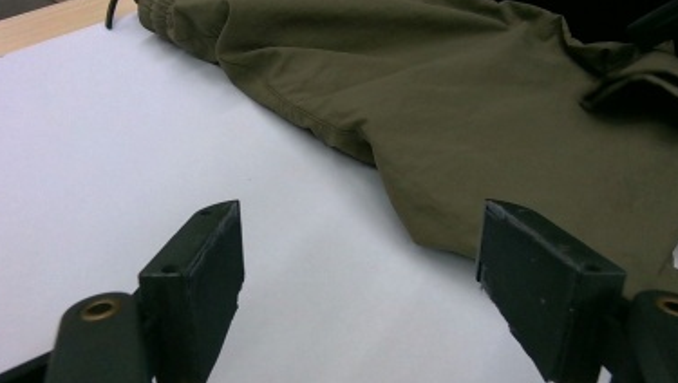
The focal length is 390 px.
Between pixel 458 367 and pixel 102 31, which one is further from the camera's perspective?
pixel 102 31

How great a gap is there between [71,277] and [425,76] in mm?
272

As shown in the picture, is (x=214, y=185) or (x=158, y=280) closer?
(x=158, y=280)

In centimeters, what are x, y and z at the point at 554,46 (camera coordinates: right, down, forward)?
(20.9, -14.1, 38.5)

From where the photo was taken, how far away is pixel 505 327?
228 mm

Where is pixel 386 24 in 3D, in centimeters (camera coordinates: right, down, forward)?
(4.1, -14.6, 34.6)

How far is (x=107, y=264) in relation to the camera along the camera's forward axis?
22.6cm

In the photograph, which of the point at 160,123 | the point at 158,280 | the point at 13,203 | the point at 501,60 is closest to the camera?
the point at 158,280

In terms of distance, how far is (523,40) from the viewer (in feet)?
1.236

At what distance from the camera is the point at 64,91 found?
0.309 m

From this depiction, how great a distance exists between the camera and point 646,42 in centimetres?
33.4

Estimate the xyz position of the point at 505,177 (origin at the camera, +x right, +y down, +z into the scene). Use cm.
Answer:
(11.3, -0.9, 26.9)

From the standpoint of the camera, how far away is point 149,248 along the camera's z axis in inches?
9.25

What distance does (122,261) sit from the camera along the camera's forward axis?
0.228 metres

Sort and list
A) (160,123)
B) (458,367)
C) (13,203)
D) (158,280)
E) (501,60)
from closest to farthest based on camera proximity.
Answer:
1. (158,280)
2. (458,367)
3. (13,203)
4. (160,123)
5. (501,60)

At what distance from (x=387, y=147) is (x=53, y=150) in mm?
234

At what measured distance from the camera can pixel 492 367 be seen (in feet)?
0.700

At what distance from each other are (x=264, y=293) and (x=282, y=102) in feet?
0.485

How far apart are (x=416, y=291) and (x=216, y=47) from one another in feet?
0.771

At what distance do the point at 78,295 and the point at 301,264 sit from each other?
0.411ft

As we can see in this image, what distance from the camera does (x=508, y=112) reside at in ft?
1.018

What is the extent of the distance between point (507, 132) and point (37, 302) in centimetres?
32.1

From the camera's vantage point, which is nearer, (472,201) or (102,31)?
(472,201)
